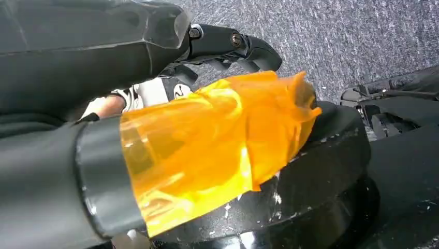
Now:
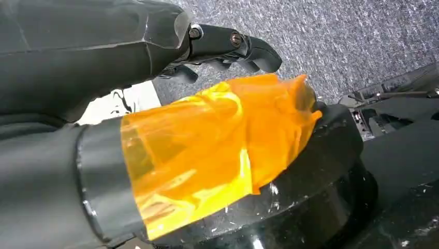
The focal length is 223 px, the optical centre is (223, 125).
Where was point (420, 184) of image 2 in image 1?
[424, 200]
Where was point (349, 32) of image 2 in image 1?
[363, 22]
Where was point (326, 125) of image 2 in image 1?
[338, 134]
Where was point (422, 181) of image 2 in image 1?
[426, 197]
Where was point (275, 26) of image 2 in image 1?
[286, 8]
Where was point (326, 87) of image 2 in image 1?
[332, 78]
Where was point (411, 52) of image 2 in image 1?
[425, 49]
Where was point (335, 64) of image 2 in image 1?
[344, 54]
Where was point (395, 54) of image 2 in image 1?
[407, 50]
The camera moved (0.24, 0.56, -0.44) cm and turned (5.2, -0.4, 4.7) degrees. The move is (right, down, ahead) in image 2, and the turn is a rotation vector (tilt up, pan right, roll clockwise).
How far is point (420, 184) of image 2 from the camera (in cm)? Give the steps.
In image 1: (424, 200)
Lens distortion: small
Without the rotation = (424, 200) rotated by (-5.2, 0.4, -4.7) degrees = (440, 206)
Parallax in y = 206 - 184 = 22 px
Pixels from centre = 206 - 125 = 81 px
Depth = (focal length · move down - pixels from centre · move ahead) / parallax = (223 · 0.56 - 81 · (-0.44)) / 22 = (124.88 - (-35.64)) / 22 = 160.52 / 22 = 7.3 cm
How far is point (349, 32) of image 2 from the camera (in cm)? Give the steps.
In image 1: (363, 22)
Lens distortion: small
Without the rotation = (363, 22) rotated by (-5.2, 0.4, -4.7) degrees = (352, 35)
Parallax in x = 352 - 349 = 3 px, too small to triangulate
Depth by eye ≈ 40.1 cm
